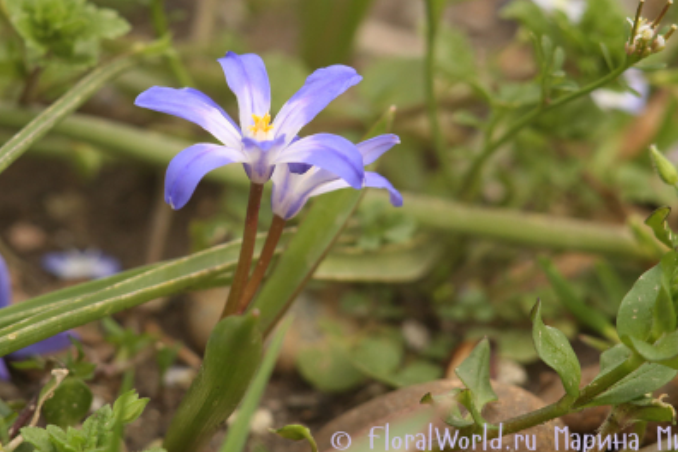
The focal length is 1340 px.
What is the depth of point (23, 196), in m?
0.291
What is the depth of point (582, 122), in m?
0.264
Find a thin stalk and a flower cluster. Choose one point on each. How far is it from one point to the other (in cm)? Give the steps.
Thin stalk: pixel (173, 146), depth: about 25.0 cm
Flower cluster: pixel (269, 136), depth: about 19.5 cm
Offset in the image plane: about 1.8 cm
Depth offset = 25.0 - 19.5 = 5.5 cm
Total distance = sqrt(offset in the image plane^2 + depth offset^2) = sqrt(1.8^2 + 5.5^2) = 5.8 cm
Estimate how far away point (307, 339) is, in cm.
25.5
